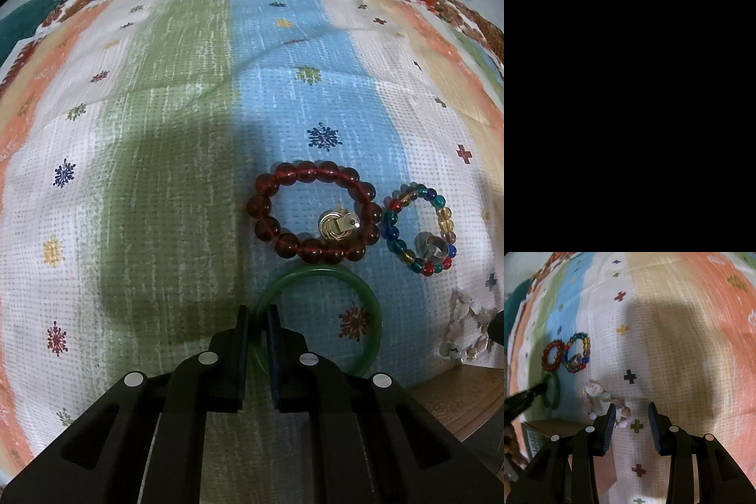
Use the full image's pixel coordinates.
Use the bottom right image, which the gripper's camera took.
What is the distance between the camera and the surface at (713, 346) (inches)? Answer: 3.8
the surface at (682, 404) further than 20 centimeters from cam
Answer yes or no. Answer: no
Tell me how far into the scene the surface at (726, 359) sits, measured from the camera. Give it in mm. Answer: 90
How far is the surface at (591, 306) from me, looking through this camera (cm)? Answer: 15.9
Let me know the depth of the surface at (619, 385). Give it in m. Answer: 0.131
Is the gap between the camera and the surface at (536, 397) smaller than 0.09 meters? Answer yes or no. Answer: no
